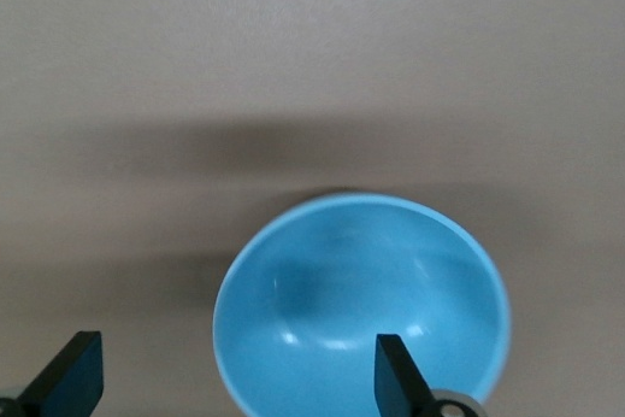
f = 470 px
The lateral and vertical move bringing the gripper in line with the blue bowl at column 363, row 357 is 0.06 meters to the right and 0.05 meters down.
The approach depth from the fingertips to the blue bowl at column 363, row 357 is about 0.09 meters.
